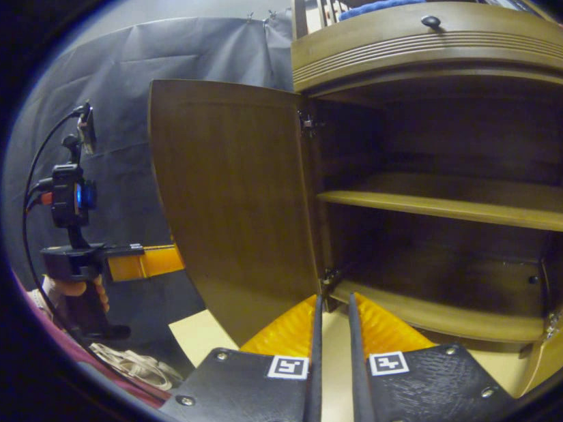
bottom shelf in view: yep
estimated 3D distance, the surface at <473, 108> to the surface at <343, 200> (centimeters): 43.2
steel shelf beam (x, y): steel shelf beam not found
